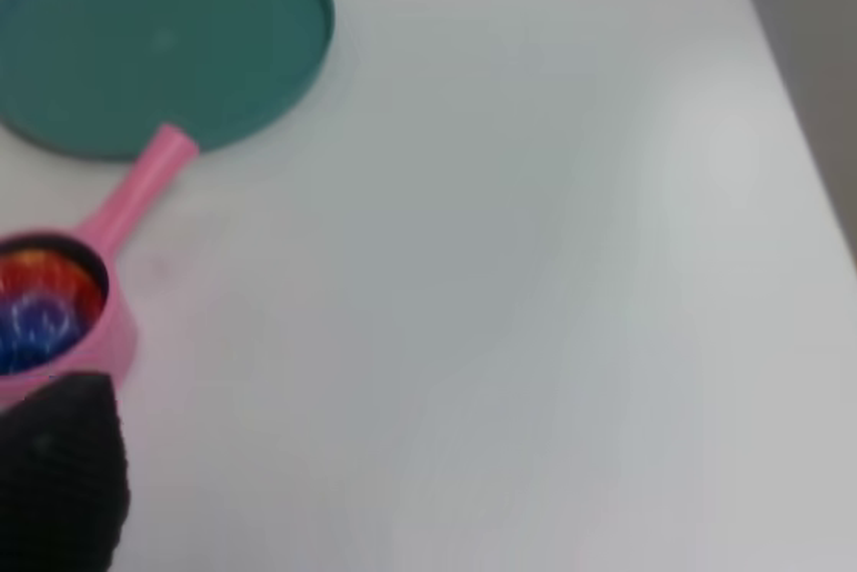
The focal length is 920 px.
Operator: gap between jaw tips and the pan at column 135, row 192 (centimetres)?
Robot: I'd put it at 39.3 centimetres.
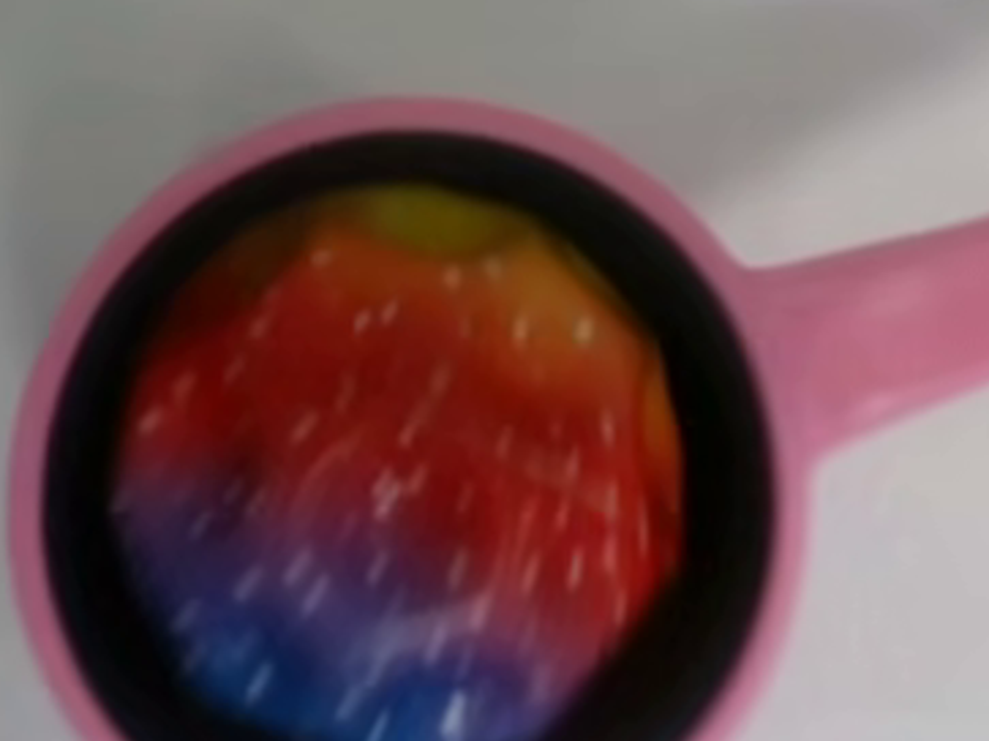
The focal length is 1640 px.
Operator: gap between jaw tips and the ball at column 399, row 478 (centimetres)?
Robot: I'd put it at 4.5 centimetres.
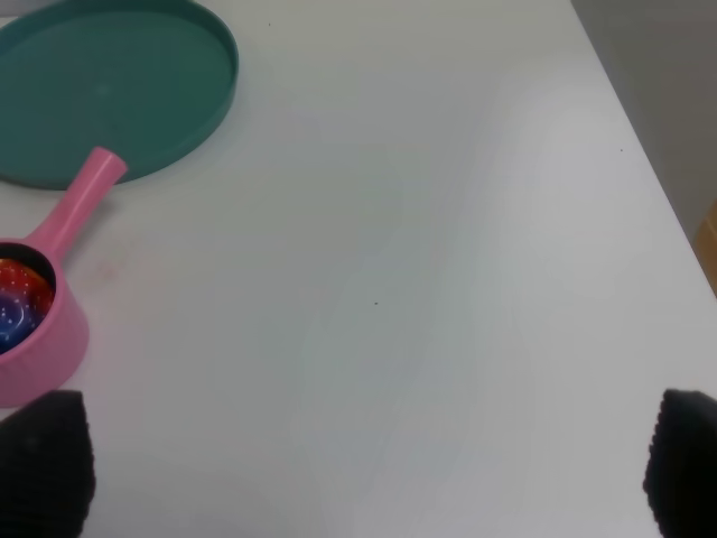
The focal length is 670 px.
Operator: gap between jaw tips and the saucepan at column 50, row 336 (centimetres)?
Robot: I'd put it at 28.9 centimetres.
